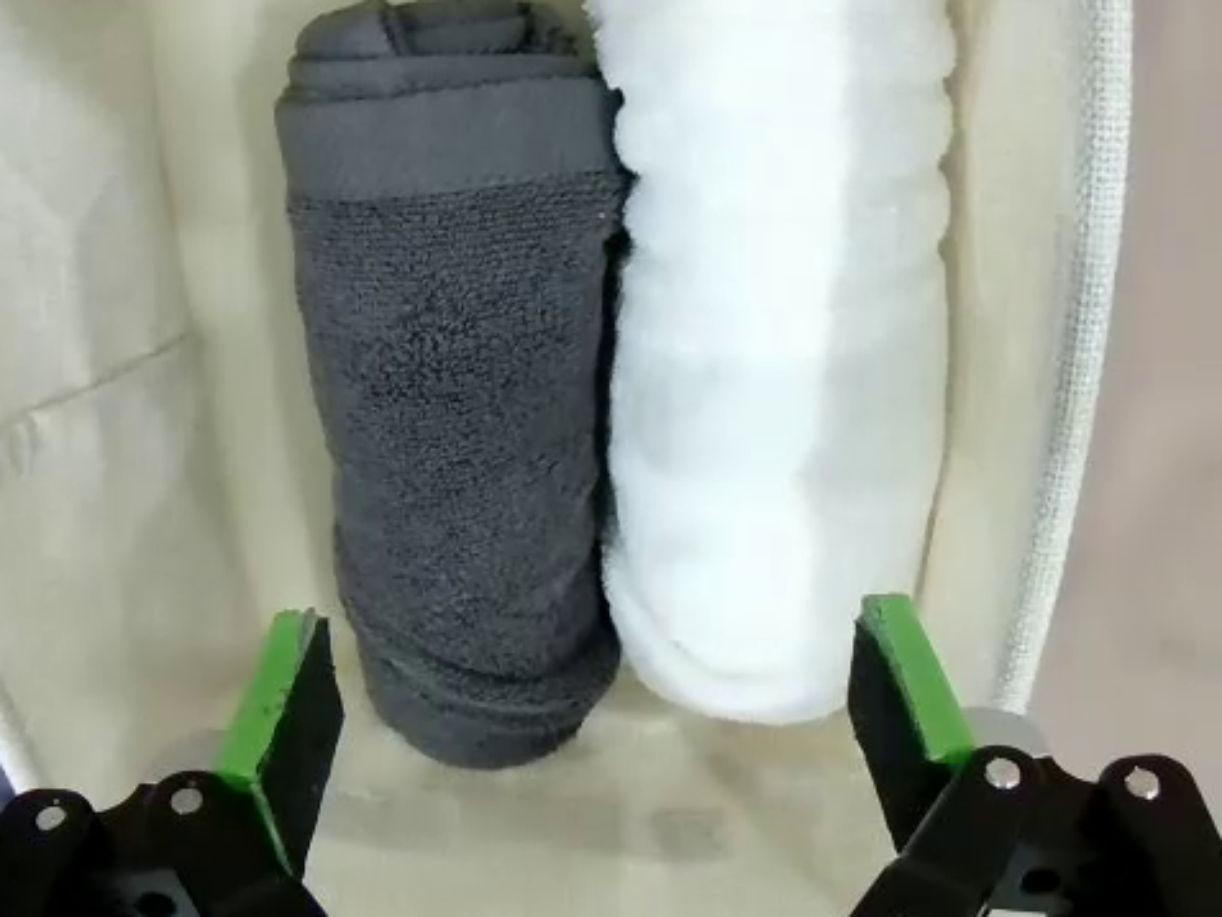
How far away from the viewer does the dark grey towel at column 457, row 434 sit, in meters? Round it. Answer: Approximately 0.20 m.
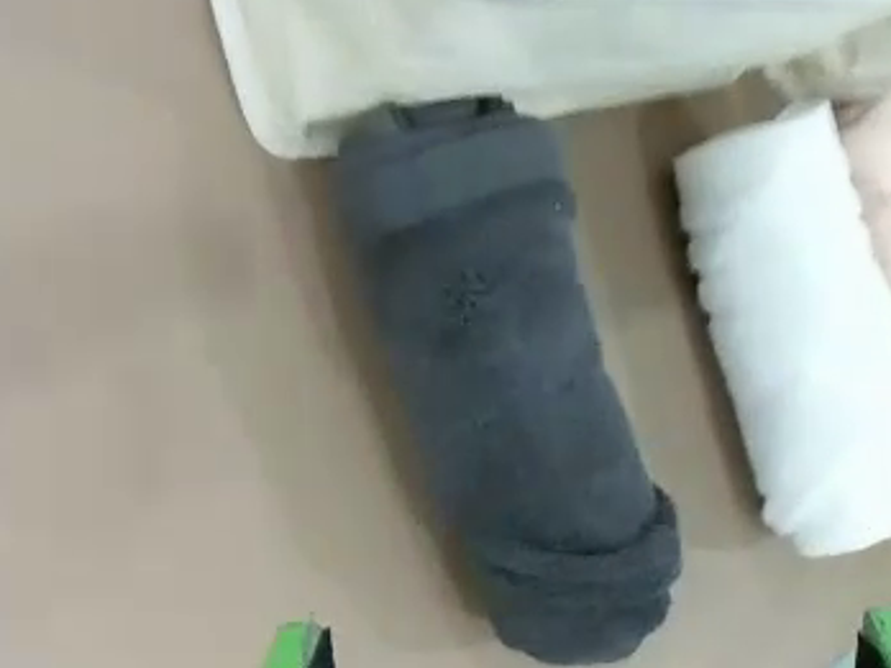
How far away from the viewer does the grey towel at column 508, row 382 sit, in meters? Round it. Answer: Approximately 0.30 m.
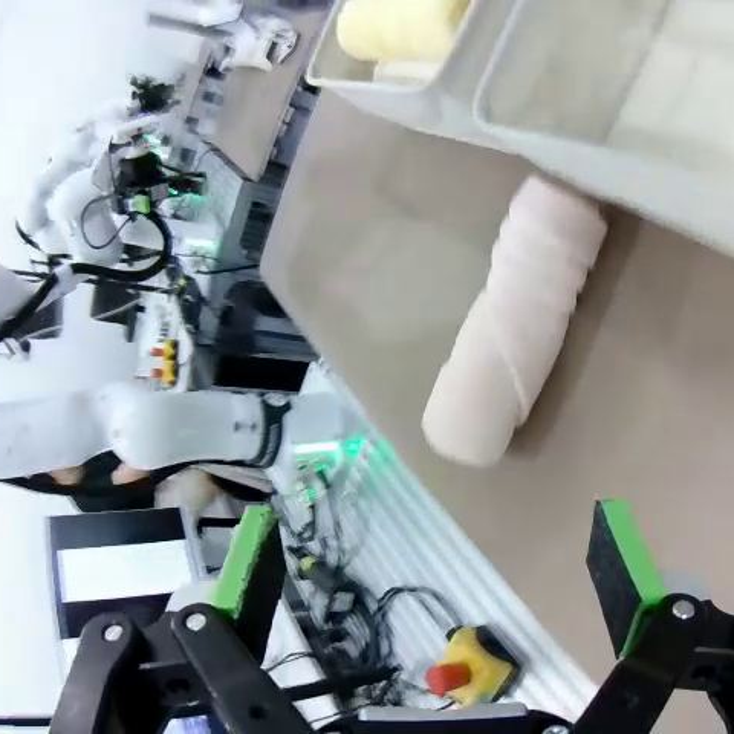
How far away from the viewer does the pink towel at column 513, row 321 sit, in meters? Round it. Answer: Approximately 0.38 m.
